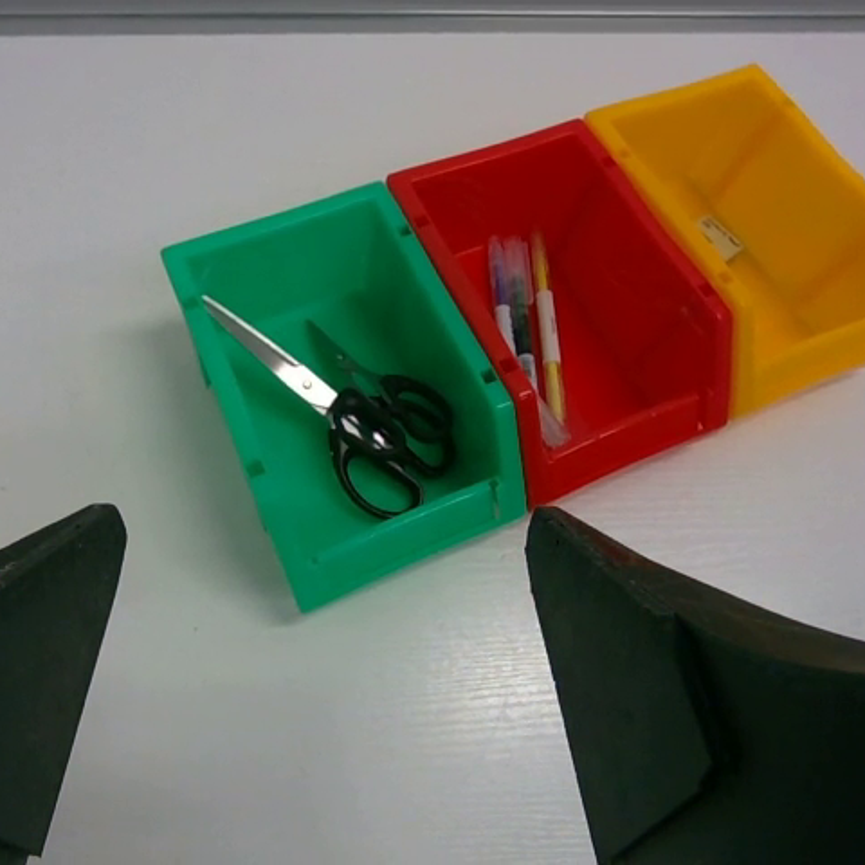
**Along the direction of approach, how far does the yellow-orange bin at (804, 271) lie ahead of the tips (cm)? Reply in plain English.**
That'd be 24.2 cm.

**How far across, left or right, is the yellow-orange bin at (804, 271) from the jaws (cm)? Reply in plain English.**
Around 26.4 cm to the right.

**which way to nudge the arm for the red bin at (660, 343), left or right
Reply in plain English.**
I'm going with right.

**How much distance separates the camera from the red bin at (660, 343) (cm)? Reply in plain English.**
That's 35.9 cm.

